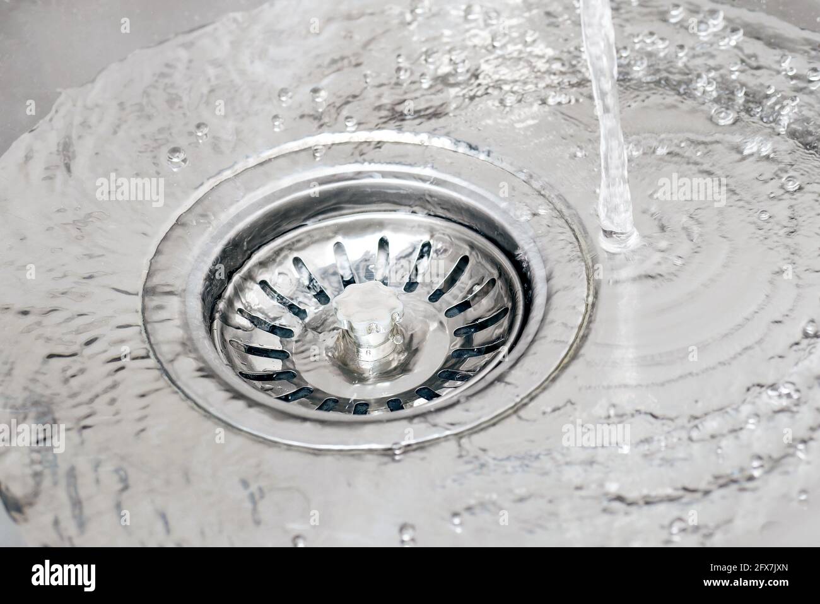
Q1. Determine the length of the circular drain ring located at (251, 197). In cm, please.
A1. I make the circular drain ring located at (251, 197) about 10.9 cm.

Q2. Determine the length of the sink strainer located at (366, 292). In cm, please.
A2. I make the sink strainer located at (366, 292) about 11.5 cm.

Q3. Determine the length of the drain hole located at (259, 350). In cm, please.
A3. I make the drain hole located at (259, 350) about 1.6 cm.

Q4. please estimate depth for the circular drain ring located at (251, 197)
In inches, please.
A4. About 15.1 in.

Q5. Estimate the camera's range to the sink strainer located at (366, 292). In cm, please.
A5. Depth: 37.0 cm.

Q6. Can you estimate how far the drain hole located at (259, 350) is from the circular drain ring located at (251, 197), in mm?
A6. My estimate is 41 mm.

